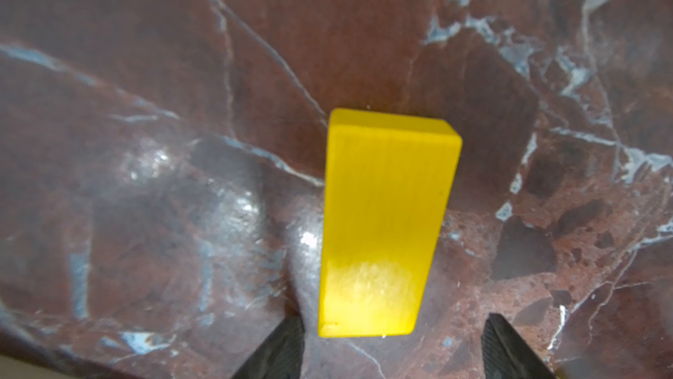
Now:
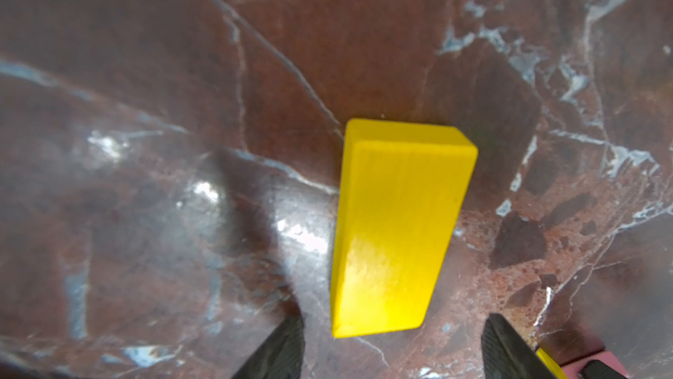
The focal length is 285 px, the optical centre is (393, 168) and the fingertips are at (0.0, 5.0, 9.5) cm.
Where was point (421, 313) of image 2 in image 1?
[412, 317]
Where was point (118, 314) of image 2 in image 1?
[116, 297]
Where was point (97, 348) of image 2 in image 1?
[97, 330]
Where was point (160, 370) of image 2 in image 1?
[155, 359]
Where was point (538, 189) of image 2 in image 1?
[542, 193]
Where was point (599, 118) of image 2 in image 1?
[607, 116]
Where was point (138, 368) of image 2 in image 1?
[135, 354]
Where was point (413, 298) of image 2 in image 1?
[401, 299]
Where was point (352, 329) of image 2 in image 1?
[338, 329]
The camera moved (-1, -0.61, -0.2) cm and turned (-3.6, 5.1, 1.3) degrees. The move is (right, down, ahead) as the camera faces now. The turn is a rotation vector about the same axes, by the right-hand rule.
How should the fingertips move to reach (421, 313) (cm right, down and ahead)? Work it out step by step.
In image 1: (412, 317)
Lens distortion: small
With the camera's turn undone = (412, 317) rotated by (3.6, -5.1, -1.3) degrees = (389, 294)
Shift in x = 389 − 421 = -32 px
Pixels from centre = 389 − 393 = -4 px
Depth = (focal length × move right − pixels from centre × move ahead) ÷ shift = (285 × (-1) − (-4) × (-0.2)) ÷ (-32) = (-285 − 0.8) ÷ (-32) = -285.8 ÷ (-32) = 8.9 cm
Right of the camera ≈ 0.9 cm
Down from the camera ≈ 4.3 cm
From the fingertips = (right, down, depth) − fingertips = (0.9, 4.3, 8.9) − (0.0, 5.0, 9.5) = (0.9, -0.7, -0.6) cm
Between the fingers? yes
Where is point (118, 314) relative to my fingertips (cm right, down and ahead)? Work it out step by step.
In image 1: (116, 297)
Lens distortion: small
With the camera's turn undone = (116, 297) rotated by (3.6, -5.1, -1.3) degrees = (74, 294)
Shift in x = 74 − 118 = -44 px
Pixels from centre = 74 − 393 = -319 px
Depth = (focal length × move right − pixels from centre × move ahead) ÷ shift = (285 × (-1) − (-319) × (-0.2)) ÷ (-44) = (-285 − 63.8) ÷ (-44) = -348.8 ÷ (-44) = 7.9 cm
Right of the camera ≈ -7.7 cm
Down from the camera ≈ 3.8 cm
From the fingertips = (right, down, depth) − fingertips = (-7.7, 3.8, 7.9) − (0.0, 5.0, 9.5) = (-7.7, -1.2, -1.6) cm
Between the fingers? no
